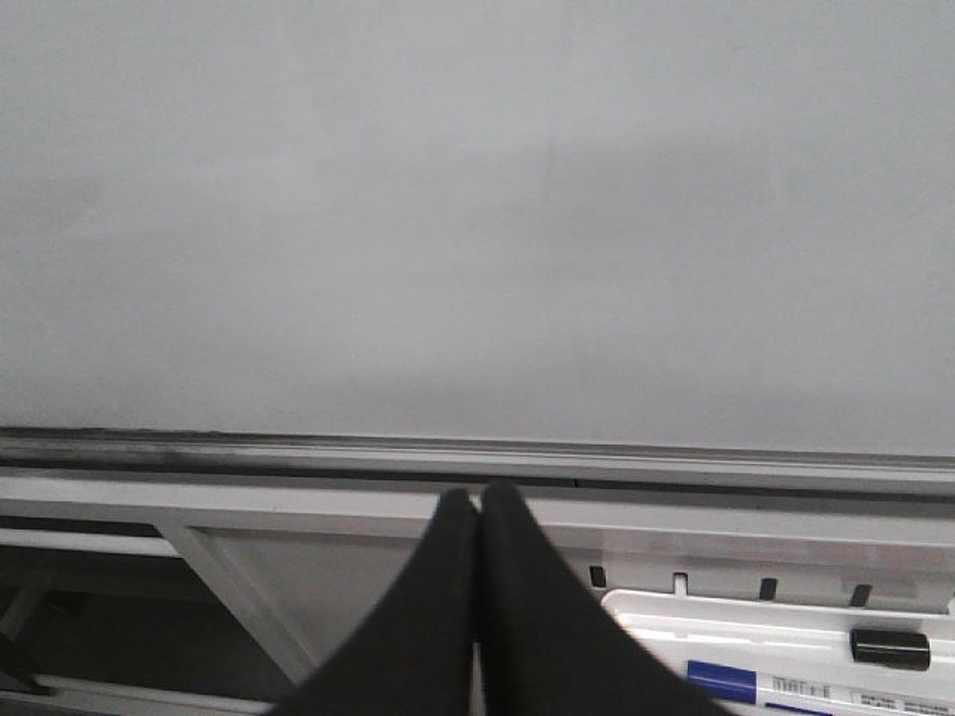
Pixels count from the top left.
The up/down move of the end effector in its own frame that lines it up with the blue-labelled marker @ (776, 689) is 19.2 centimeters down.
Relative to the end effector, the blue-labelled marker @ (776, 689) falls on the right.
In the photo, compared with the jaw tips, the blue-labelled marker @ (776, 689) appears lower.
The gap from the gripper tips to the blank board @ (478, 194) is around 11.7 centimeters.
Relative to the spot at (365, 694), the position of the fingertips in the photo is higher.
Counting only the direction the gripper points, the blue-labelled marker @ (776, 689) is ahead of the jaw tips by 15.5 centimeters.
